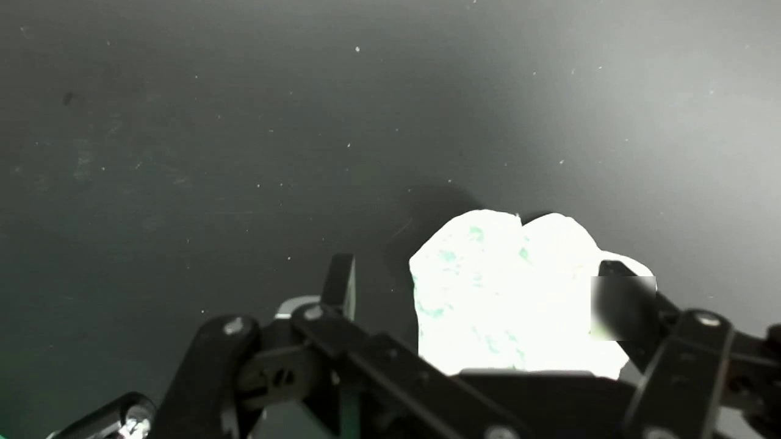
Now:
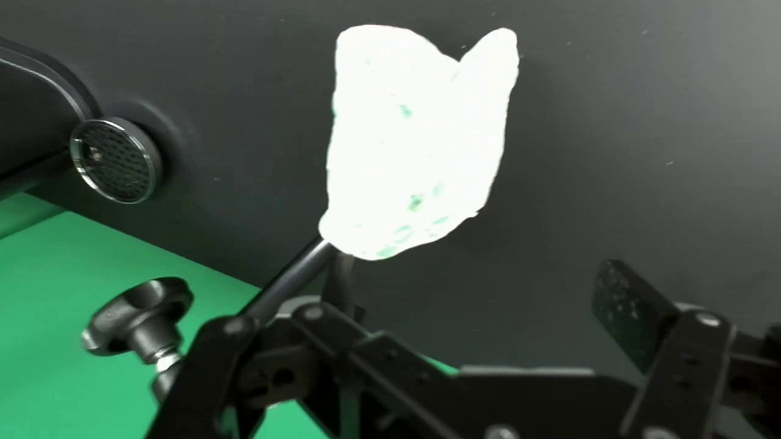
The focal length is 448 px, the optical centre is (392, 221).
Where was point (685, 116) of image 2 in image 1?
hidden
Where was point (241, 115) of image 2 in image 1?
[33, 246]
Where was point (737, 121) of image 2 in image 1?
hidden
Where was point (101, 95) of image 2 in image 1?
out of view
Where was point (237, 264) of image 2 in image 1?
out of view
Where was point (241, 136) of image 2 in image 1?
[27, 268]
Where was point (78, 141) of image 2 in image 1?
out of view
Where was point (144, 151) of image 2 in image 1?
out of view
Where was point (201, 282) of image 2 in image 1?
out of view
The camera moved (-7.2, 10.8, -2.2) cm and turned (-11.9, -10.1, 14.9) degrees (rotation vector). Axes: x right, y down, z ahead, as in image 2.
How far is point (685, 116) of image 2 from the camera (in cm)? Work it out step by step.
Match in image 1: hidden, so can't triangulate
Depth ≈ 34.6 cm
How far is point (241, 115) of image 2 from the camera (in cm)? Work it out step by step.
Match in image 1: (33, 246)
Lens distortion: small
Corrected for the turn = (33, 246) rotated by (11.9, 10.1, -14.9) degrees = (154, 227)
Shift in y = 227 - 115 = 112 px
Pixels from centre = 227 - 221 = 6 px
Depth = (focal length × move down - pixels from centre × move ahead) / shift = (448 × 10.8 - 6 × (-2.2)) / 112 = (4838.4 - (-13.2)) / 112 = 4851.6 / 112 = 43.3 cm
